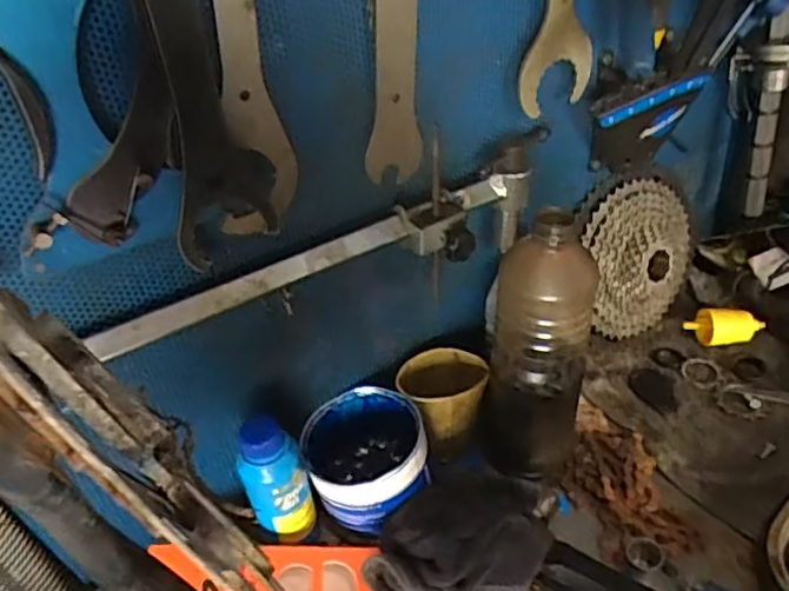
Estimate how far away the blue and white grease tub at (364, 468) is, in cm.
60.2
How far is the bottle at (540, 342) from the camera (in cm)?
58.3
